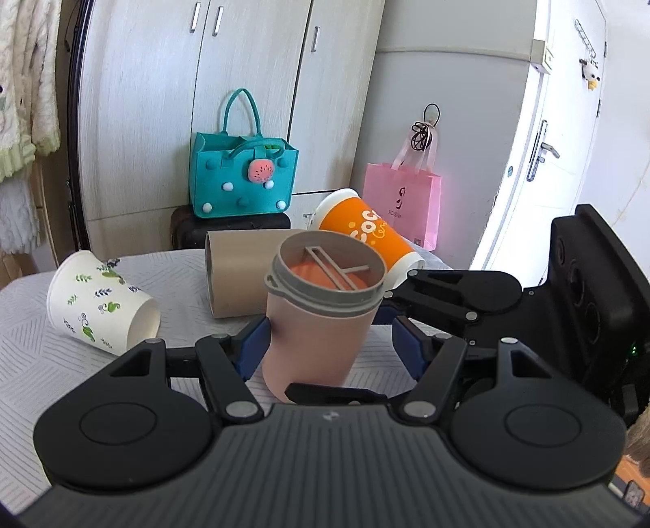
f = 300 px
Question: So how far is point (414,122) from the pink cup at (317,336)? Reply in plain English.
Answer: They're about 1054 mm apart.

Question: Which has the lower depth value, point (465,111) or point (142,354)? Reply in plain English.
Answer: The closer one is point (142,354).

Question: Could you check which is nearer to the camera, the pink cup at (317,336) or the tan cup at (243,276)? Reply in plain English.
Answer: That would be the pink cup.

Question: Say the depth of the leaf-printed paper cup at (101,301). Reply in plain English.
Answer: 163 mm from the camera.

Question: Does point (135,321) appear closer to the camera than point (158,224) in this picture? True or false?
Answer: true

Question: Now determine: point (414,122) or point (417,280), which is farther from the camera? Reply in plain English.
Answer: It's point (414,122).

